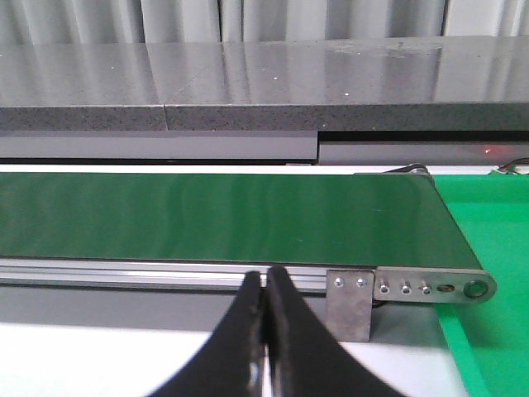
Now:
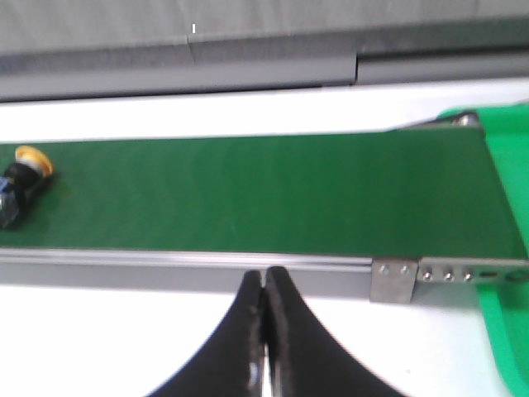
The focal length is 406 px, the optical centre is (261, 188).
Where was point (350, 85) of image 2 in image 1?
[312, 164]
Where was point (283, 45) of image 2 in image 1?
[251, 117]
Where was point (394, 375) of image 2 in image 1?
out of view
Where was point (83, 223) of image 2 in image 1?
[16, 235]
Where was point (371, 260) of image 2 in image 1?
[325, 272]
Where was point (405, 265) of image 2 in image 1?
[361, 278]
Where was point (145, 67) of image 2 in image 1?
[119, 131]
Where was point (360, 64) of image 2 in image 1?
[321, 145]
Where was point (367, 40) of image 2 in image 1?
[327, 118]
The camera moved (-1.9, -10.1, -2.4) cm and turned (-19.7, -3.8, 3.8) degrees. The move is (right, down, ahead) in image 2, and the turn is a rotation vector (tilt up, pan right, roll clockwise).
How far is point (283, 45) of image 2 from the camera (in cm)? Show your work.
Match in image 1: (251, 117)
Lens distortion: small
With the camera's turn undone = (251, 117) rotated by (19.7, 3.8, -3.8) degrees = (268, -43)
Disparity in y = -43 − 45 = -88 px
Pixels from centre = -43 − 188 = -231 px
Depth = (focal length × move down − pixels from centre × move ahead) / disparity = (406 × (-10.1) − (-231) × (-2.4)) / (-88) = (-4100.6 − 554.4) / (-88) = -4655 / (-88) = 52.9 cm
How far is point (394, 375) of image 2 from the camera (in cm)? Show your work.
Match in image 1: out of view, so can't triangulate
Estimated depth ≈ 31.9 cm
